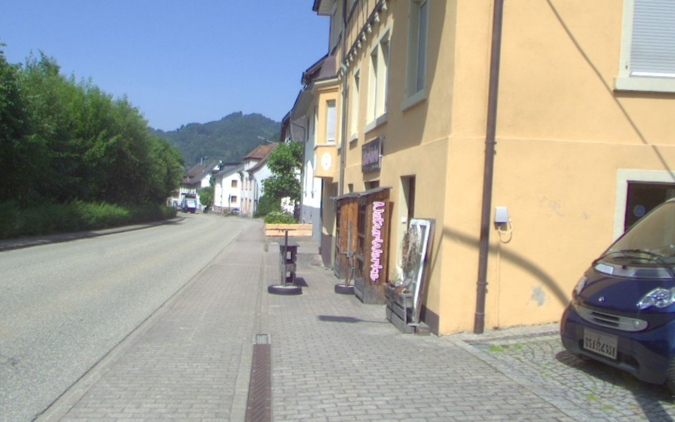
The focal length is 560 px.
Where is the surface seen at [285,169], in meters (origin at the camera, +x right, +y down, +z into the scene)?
(-3.80, -2.85, 40.80)

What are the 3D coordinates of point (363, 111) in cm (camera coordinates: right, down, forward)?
(60, -228, 1361)

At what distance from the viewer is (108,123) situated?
38.0m

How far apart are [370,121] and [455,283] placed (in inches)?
253

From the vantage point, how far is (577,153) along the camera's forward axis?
282 inches

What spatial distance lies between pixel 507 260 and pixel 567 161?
1.35 meters

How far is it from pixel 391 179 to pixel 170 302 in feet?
14.4

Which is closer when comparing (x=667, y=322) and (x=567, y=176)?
(x=667, y=322)

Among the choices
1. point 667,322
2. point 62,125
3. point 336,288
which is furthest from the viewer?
point 62,125

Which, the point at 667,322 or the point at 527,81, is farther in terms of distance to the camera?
the point at 527,81

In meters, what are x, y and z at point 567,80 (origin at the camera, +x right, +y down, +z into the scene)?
(2.75, -1.51, 7.17)

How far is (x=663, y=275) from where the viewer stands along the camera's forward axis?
4.72 metres

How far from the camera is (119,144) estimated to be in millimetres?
38928

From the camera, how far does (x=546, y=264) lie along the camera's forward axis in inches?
283

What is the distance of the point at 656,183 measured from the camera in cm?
731

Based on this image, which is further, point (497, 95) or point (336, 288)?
point (336, 288)

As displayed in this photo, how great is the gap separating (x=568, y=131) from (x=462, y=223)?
66.1 inches

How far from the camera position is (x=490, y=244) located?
6965 millimetres

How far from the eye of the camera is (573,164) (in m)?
7.15

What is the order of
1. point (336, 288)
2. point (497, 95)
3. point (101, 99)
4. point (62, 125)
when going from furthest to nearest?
point (101, 99), point (62, 125), point (336, 288), point (497, 95)

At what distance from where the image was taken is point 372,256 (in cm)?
951

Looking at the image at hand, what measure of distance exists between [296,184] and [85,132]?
1532 cm

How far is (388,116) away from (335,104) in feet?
27.2
